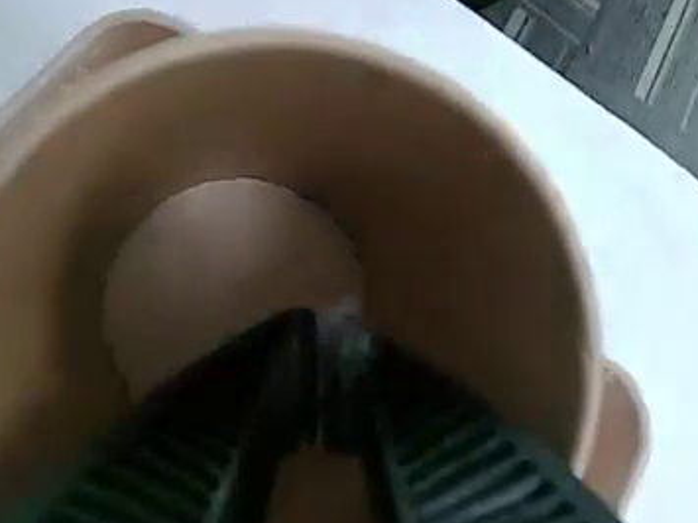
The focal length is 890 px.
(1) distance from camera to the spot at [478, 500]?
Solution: About 9.7 cm from the camera.
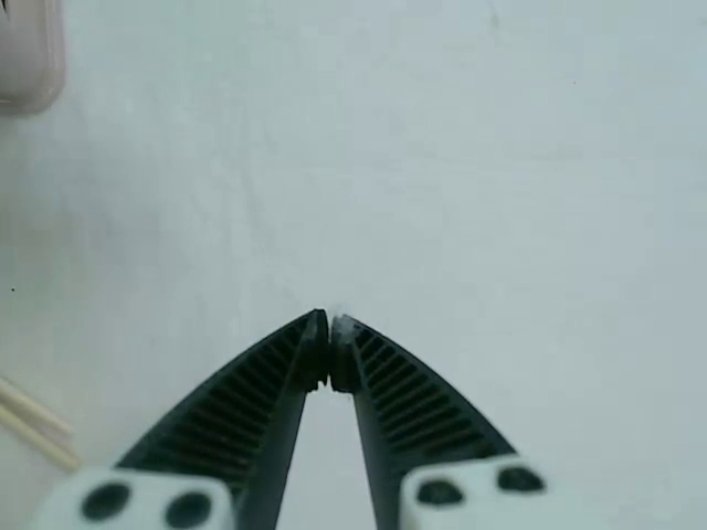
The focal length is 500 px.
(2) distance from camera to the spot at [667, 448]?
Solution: About 27.4 cm from the camera.
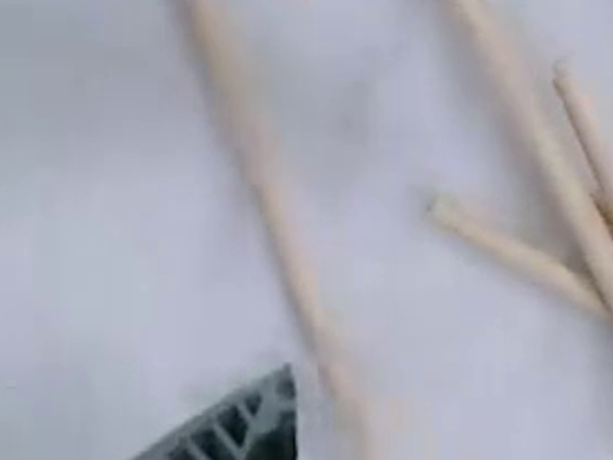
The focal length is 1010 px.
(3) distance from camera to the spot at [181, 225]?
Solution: About 15.5 cm from the camera.
